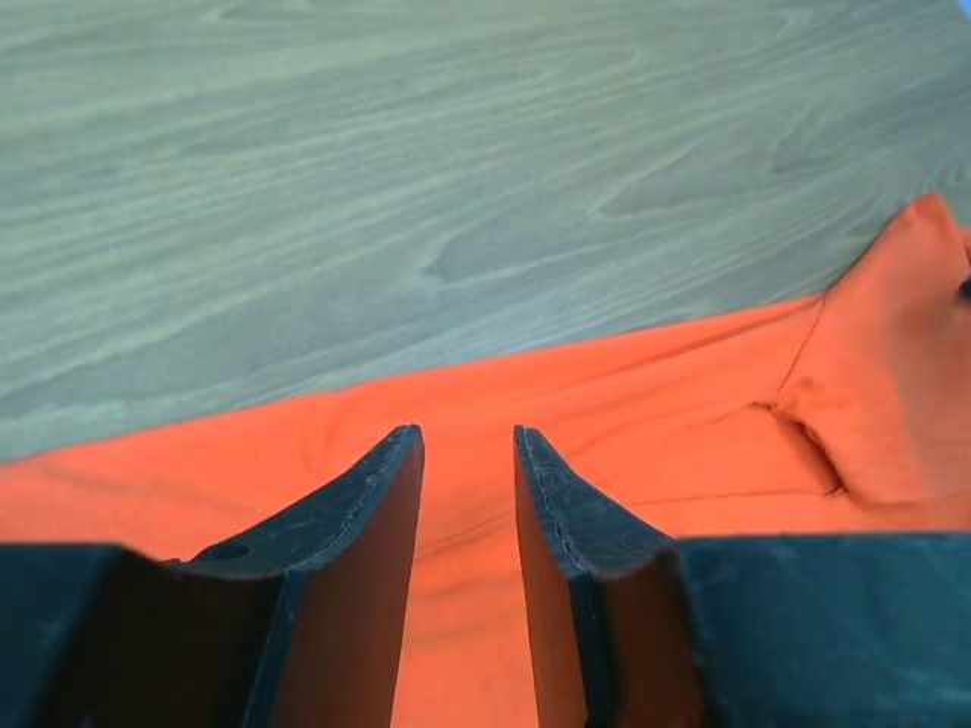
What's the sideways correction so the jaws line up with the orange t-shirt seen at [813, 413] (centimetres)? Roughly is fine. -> right by 18
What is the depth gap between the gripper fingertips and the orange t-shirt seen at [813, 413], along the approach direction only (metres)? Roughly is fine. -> 0.10
